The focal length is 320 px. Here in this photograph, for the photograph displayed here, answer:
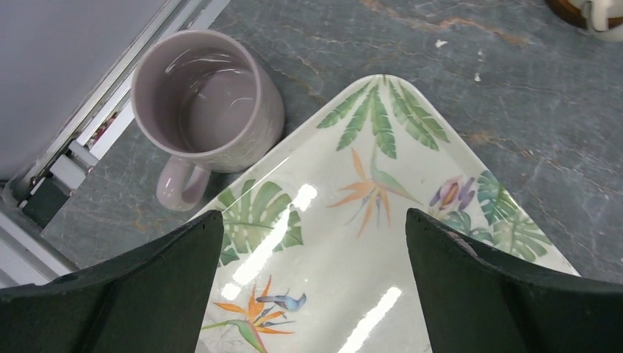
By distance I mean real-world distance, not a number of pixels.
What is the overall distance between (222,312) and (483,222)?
0.821ft

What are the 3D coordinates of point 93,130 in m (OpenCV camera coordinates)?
(-0.228, -0.048, 0.321)

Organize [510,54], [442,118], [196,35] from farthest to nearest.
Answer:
[510,54]
[442,118]
[196,35]

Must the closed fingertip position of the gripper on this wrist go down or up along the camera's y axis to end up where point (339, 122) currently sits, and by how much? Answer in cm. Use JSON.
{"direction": "up", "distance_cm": 6.9}

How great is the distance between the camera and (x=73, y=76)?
307 millimetres

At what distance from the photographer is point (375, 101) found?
0.962 feet

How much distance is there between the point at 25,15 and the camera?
0.243m

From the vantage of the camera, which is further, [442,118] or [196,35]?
[442,118]

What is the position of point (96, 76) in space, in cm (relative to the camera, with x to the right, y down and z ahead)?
(-22.9, -10.6, 32.7)

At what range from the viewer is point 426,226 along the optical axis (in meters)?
0.122

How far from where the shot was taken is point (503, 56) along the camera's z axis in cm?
29.7

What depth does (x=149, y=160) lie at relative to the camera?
299 mm

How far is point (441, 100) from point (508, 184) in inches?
3.94

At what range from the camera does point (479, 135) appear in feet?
0.966

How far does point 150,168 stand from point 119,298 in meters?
0.255

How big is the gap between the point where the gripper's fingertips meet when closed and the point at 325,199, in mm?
140

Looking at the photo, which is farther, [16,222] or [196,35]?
[16,222]

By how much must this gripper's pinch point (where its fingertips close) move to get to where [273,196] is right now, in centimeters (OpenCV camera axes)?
(-3.7, -0.1, 14.1)

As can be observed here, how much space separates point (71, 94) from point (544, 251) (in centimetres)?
47.5

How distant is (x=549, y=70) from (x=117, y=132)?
1.393ft

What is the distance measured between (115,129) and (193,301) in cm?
27.4

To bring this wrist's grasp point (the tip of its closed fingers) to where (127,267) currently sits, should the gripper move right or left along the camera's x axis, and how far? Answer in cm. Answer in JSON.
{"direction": "left", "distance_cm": 4.8}

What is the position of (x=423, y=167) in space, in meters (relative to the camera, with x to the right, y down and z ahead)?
(0.098, -0.009, 0.289)

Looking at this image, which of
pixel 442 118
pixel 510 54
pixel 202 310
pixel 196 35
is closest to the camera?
pixel 202 310

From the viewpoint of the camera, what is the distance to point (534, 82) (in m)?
0.296

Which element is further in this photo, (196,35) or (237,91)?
(237,91)

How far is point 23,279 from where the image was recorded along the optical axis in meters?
0.296
